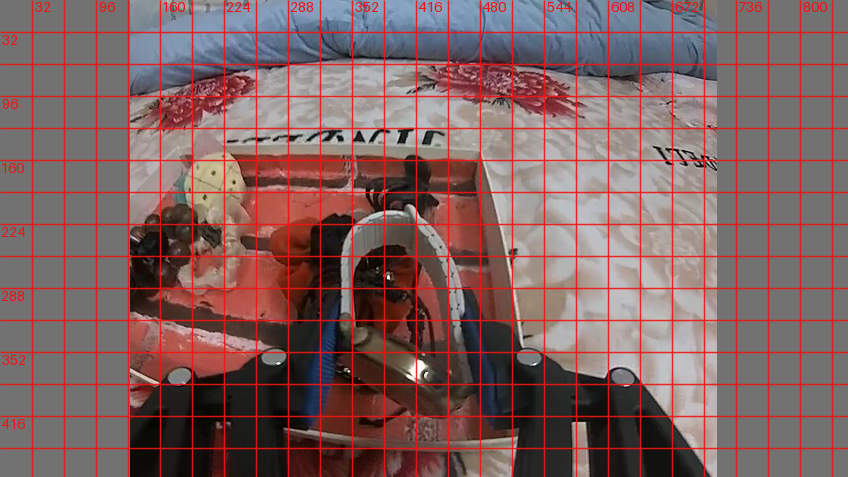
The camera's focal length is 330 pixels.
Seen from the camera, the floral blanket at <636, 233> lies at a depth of 26 cm.
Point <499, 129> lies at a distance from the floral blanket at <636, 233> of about 20 cm.
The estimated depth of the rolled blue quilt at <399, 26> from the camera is 55 cm.
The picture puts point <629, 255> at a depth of 24 cm.
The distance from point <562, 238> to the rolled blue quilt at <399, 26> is 54 cm.
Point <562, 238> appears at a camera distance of 25 cm.
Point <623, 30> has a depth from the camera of 52 cm.
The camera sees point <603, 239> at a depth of 25 cm.
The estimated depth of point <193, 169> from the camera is 23 cm.
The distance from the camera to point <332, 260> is 19 cm.
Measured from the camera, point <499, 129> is 37 cm away.
